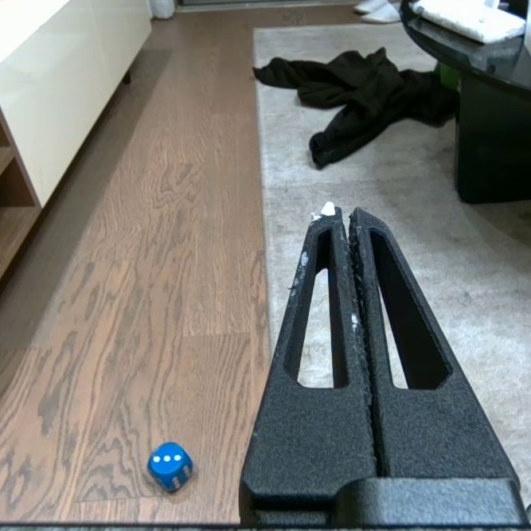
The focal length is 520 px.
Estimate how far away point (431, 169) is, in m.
1.365
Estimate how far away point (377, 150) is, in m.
1.449
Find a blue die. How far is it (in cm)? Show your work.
Pixel: (170, 466)
Edge pixels: (154, 449), (187, 483)
Apparent size = √((187 − 154)² + (483 − 449)²) = 47 px
True size ≈ 6.9 cm
Depth = focal length × true size / apparent size = 520 × 6.9 / 47 = 76.3 cm
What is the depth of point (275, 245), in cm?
115.2
